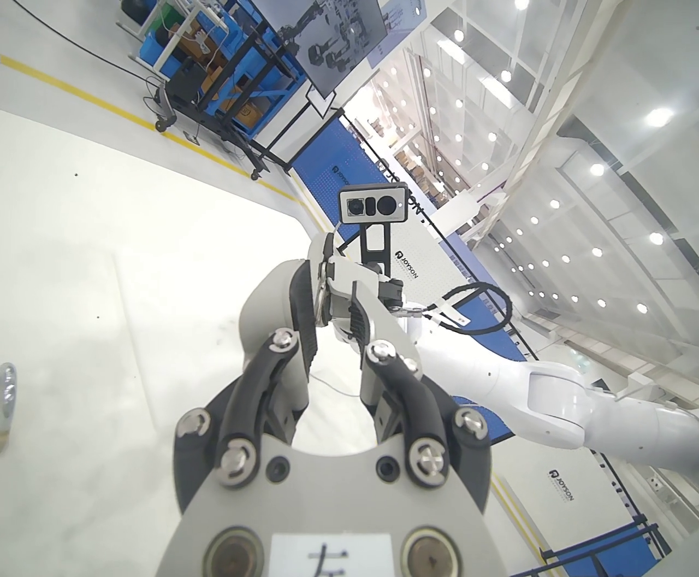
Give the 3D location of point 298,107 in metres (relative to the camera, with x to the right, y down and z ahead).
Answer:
(-0.482, -2.151, 3.043)

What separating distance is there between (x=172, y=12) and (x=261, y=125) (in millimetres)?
1291

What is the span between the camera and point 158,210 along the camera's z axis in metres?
0.36

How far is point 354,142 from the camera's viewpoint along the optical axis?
3.39 m

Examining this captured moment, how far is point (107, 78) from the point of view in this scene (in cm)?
161.7

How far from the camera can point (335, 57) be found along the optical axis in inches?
87.04

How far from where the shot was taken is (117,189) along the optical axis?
0.32m

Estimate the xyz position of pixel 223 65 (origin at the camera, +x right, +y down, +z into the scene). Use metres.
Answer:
(-1.154, -2.216, 2.464)

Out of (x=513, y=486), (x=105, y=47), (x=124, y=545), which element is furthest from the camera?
(x=513, y=486)

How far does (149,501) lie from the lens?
18.9 centimetres

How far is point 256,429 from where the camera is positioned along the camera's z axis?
0.07m

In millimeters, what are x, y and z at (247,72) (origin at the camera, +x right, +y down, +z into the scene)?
(-881, -2054, 2382)

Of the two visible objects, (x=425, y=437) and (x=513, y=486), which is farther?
(x=513, y=486)

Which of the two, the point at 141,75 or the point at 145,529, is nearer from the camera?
the point at 145,529

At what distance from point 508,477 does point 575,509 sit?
2.551ft

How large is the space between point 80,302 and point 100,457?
0.14 m

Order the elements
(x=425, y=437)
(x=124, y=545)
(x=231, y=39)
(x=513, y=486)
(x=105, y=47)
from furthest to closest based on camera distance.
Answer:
(x=513, y=486) > (x=231, y=39) > (x=105, y=47) > (x=124, y=545) > (x=425, y=437)

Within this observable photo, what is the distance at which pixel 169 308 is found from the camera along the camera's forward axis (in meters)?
0.30

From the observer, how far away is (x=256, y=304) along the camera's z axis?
0.10m

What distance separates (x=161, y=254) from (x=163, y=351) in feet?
0.44

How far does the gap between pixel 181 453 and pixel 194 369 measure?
0.25 m

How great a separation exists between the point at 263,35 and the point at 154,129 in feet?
3.96

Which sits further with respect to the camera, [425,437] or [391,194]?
[391,194]
